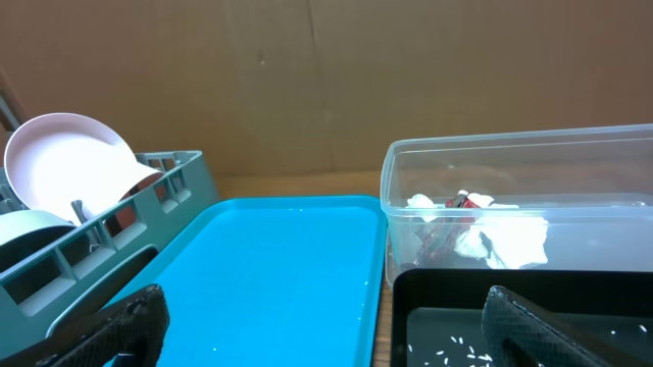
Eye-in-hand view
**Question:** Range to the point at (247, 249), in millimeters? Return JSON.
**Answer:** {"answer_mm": 450}

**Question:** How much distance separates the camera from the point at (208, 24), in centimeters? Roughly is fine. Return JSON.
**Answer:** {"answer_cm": 57}

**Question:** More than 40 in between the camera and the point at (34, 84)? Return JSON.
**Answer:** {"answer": false}

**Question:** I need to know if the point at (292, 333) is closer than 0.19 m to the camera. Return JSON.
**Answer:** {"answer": false}

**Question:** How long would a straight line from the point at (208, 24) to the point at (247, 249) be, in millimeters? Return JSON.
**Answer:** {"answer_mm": 398}

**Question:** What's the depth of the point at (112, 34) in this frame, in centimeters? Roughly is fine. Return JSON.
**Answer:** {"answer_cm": 63}

